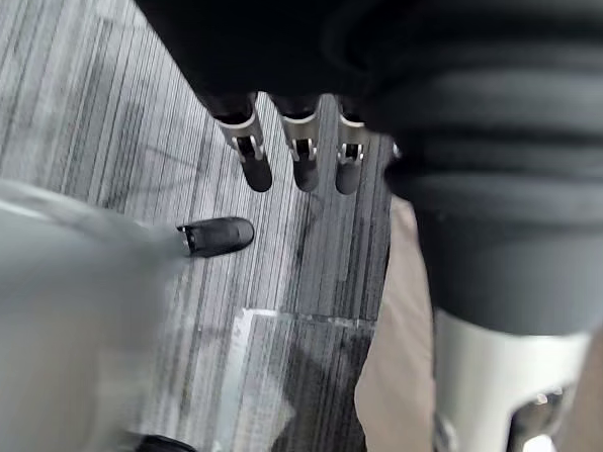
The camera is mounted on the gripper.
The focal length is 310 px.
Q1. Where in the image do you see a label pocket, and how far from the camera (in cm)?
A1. I don't see a label pocket.

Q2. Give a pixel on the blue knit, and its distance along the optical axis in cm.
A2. I can't see the blue knit here.

Q3. Need depth of the striped floor seen at 107,113 from the camera. Report lengths in cm. No need to be exact.
A3. Close to 57 cm.

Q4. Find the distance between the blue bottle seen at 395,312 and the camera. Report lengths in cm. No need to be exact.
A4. This photo doesn't show any blue bottle.

